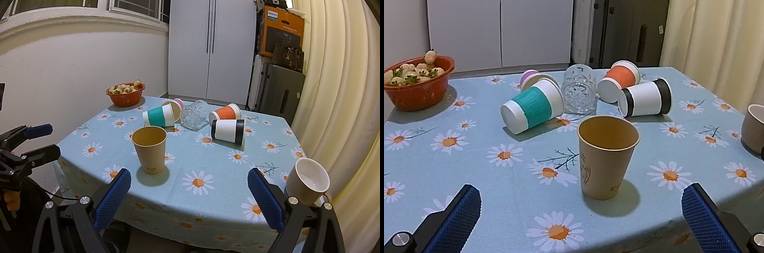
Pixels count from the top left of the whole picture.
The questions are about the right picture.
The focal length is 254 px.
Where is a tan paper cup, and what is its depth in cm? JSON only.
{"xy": [607, 156], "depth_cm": 25.9}
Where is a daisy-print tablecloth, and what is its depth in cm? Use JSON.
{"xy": [484, 170], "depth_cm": 32.7}
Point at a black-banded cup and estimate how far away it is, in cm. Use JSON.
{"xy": [645, 99], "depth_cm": 45.9}
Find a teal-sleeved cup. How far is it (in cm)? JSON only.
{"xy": [533, 105], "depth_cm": 39.6}
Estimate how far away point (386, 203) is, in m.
0.242
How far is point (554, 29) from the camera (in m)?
1.689
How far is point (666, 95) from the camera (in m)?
0.459
